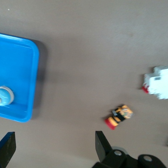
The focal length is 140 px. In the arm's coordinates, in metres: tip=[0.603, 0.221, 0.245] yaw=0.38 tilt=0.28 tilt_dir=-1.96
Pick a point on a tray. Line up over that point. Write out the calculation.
Tray: pixel (34, 70)
Going straight down, the gripper lands at: (75, 78)
Offset right in the picture ≈ -0.112 m
Offset up in the picture ≈ 0.029 m
Picture right, in the arm's axes = (cos(yaw), sin(yaw)) = (cos(0.38), sin(0.38)) = (0.929, 0.371)
Picture up, in the arm's axes = (-sin(yaw), cos(yaw)) = (-0.371, 0.929)
Move = offset right × picture right + offset up × picture up = -0.112 × (0.929, 0.371) + 0.029 × (-0.371, 0.929) = (-0.115, -0.015) m
Target = tip + move = (0.603, 0.221) + (-0.115, -0.015) = (0.488, 0.206) m
Length of the move = √((-0.115)² + (-0.015)²) = 0.116 m
Already lined up (within 0.02 m)? 0.116 ≥ 0.02, so no
